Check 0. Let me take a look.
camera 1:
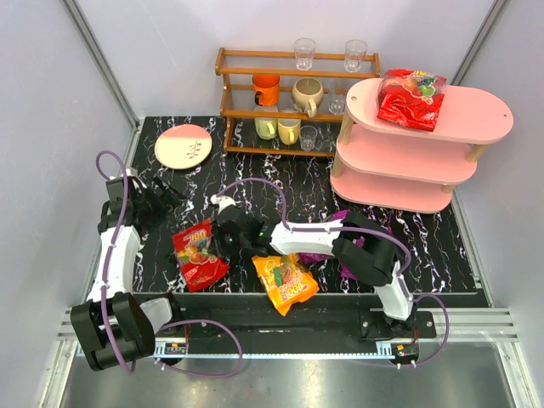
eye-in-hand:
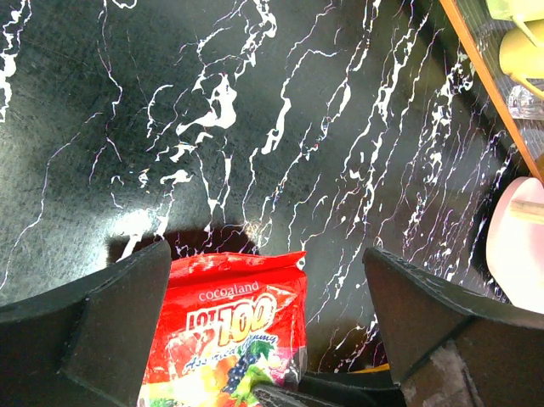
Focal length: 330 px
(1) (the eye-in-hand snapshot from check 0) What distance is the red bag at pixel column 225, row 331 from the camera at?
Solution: 0.224 m
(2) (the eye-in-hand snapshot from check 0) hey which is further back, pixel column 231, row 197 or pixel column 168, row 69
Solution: pixel column 231, row 197
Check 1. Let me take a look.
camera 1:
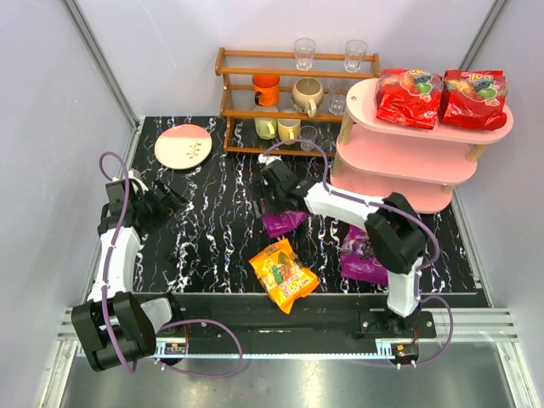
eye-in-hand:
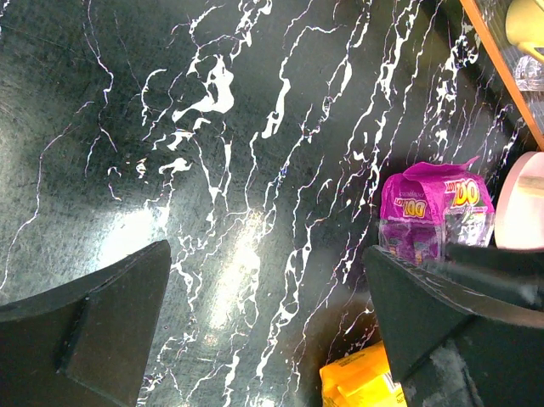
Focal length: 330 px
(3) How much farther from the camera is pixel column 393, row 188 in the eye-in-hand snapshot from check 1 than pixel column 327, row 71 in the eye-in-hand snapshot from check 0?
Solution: 0.056 m
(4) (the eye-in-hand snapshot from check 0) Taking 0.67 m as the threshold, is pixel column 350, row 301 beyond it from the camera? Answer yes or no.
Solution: no
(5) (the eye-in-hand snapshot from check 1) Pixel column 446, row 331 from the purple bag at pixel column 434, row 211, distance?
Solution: 0.268 m
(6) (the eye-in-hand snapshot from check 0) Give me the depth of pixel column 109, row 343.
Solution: 0.089 m
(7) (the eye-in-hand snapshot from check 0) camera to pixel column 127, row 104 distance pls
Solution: 0.215 m
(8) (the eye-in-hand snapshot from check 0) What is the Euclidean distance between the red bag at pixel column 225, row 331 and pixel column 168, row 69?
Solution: 0.183 m
